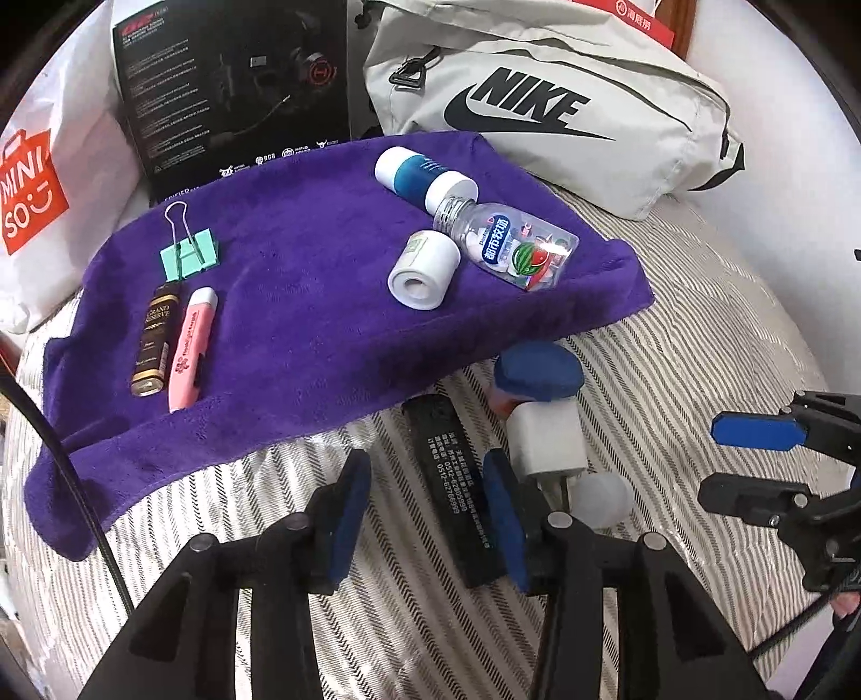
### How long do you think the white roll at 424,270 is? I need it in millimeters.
About 42 mm

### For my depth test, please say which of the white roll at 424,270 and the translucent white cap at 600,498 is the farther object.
The white roll

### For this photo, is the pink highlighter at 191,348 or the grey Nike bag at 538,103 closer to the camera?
The pink highlighter

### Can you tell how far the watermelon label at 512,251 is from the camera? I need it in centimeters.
About 16.3 cm

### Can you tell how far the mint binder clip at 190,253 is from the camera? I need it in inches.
About 6.7 in

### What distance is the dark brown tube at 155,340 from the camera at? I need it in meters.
About 0.139 m

